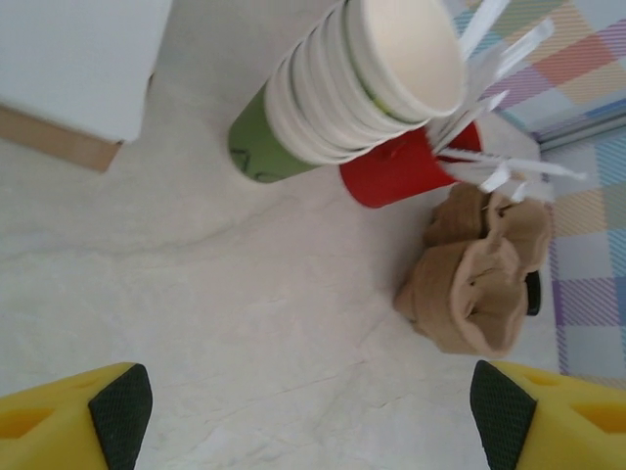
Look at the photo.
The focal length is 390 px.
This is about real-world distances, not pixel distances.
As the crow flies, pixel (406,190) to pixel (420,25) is 18cm.
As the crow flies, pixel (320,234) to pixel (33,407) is 33cm.
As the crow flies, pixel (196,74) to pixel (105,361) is 25cm.
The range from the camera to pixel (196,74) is 34cm.
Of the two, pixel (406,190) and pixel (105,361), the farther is pixel (406,190).
